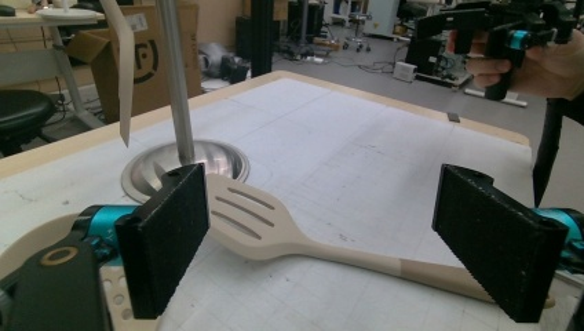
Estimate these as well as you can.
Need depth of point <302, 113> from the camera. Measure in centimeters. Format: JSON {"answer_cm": 53.8}
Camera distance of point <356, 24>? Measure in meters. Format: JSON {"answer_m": 4.683}
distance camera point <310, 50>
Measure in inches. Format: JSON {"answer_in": 136.0}
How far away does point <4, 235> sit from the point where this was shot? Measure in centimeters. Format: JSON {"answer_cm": 26.5}
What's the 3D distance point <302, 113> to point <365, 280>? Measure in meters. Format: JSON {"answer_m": 0.346}
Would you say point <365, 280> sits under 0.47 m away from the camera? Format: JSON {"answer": true}
